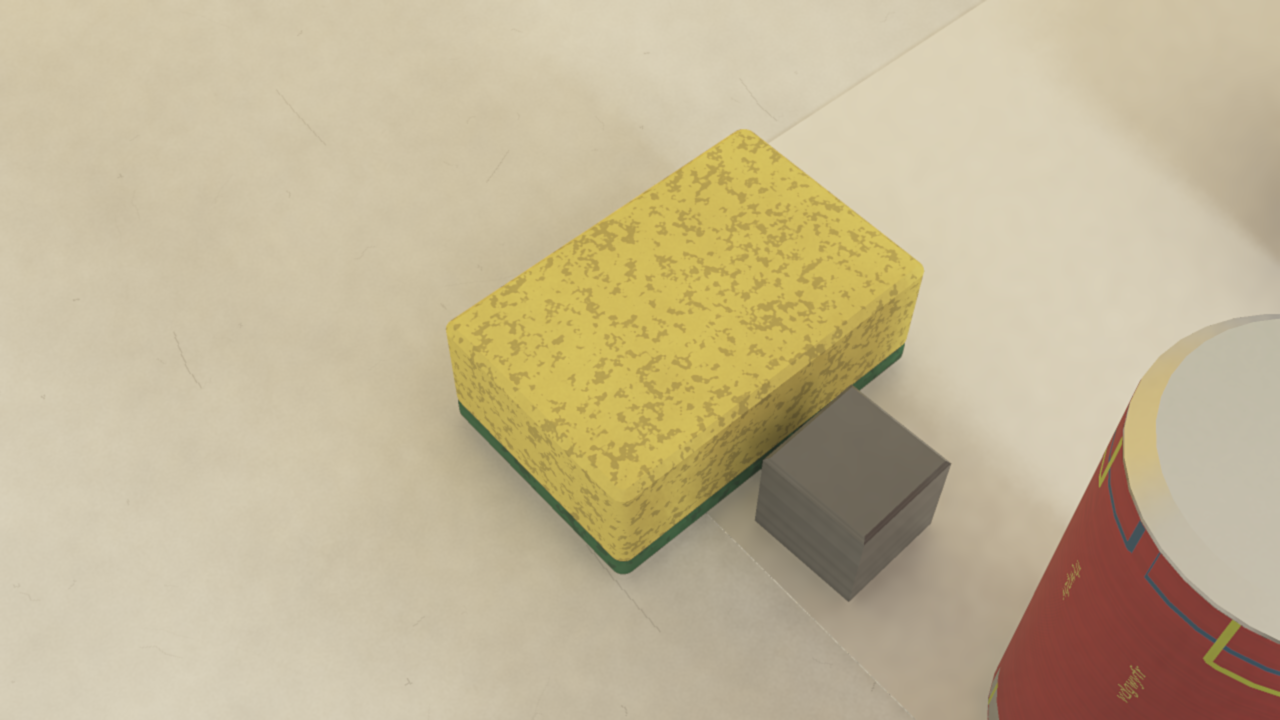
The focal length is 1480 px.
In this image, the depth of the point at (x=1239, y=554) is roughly 22.7 cm.
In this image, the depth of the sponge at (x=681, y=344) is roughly 35.3 cm.
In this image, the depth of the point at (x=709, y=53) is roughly 46.7 cm.
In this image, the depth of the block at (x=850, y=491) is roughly 33.8 cm.
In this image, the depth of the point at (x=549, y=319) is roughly 35.7 cm.
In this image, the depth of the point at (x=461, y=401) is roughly 37.9 cm.
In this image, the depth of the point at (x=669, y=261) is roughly 36.8 cm.
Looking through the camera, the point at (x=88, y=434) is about 38.4 cm away.
